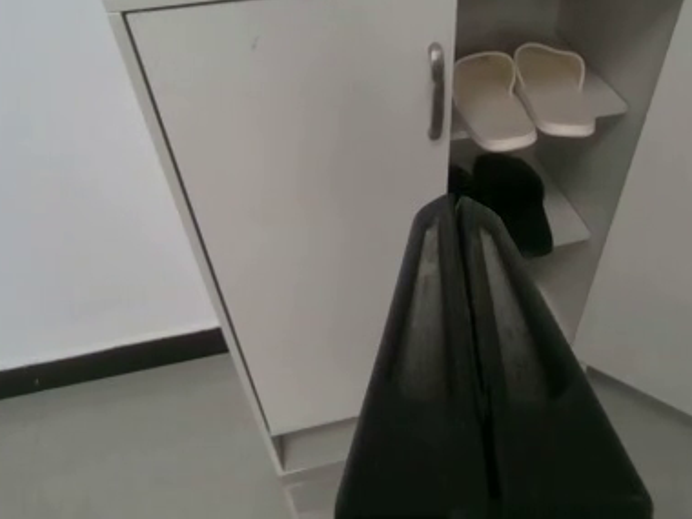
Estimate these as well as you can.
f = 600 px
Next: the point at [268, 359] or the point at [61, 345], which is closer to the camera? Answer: The point at [268, 359].
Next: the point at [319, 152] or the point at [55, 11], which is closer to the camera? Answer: The point at [319, 152].
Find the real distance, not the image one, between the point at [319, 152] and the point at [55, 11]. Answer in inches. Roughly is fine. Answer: 14 inches.
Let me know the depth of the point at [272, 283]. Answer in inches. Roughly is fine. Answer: 23 inches.
